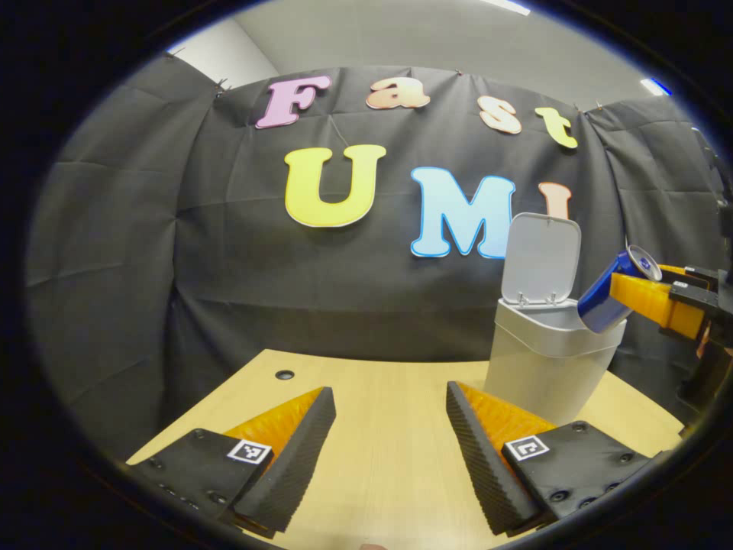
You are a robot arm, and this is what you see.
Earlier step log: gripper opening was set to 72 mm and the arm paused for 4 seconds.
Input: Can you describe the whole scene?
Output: A light wooden table stands in front of a dark curtain decorated with large colorful letters. A small bin with its lid raised sits on the right side of the table, and a gripper holds a blue can beside it. The two jaws of another gripper reach in from the bottom of the view.
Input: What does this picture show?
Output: A wide-angle view from a gripper shows a wooden table with an open bin, while another gripper holds a blue can near it in front of a black curtain with colorful letters.
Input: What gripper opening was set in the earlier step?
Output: The gripper opening was set to 72 mm.
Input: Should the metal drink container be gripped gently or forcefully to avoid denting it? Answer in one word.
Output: Gently
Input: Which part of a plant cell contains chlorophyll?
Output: The chloroplasts
Input: Tell which is farther away: the counter located at (382, 451) or the garbage bin located at (550, 359).
Output: counter
